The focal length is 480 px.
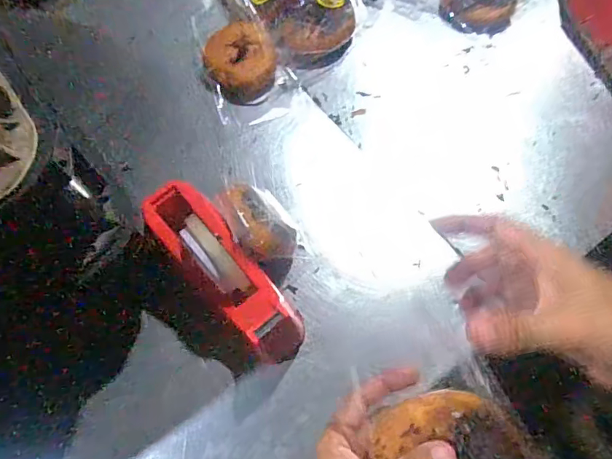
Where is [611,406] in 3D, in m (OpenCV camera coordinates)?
(0.198, 0.114, 0.313)

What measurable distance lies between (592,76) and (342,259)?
1.305ft

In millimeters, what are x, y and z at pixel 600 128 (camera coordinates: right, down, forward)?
(359, -123, 589)

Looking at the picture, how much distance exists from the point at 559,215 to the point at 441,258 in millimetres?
149

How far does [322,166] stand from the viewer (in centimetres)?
60.7

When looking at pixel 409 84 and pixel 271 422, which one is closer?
pixel 271 422

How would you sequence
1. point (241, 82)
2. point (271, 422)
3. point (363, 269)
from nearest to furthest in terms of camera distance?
point (271, 422) < point (363, 269) < point (241, 82)

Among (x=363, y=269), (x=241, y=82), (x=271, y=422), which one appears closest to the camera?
(x=271, y=422)

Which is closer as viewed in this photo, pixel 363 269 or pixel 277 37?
pixel 363 269

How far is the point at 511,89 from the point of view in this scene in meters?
0.638

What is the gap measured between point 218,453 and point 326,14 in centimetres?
55.3

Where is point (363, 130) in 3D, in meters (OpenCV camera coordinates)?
(0.074, -0.127, 0.623)

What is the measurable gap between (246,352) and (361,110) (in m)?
0.339

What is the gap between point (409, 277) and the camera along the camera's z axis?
543 mm

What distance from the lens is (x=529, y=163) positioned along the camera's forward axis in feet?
1.914

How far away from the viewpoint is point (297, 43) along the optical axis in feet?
2.118

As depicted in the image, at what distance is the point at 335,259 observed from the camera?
1.831 ft

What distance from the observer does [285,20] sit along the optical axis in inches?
25.31

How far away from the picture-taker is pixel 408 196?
582 millimetres

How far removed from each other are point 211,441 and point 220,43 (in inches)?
18.70

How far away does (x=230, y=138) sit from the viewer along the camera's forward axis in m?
0.601

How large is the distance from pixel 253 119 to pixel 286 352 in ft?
0.962

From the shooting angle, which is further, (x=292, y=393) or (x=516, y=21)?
(x=516, y=21)
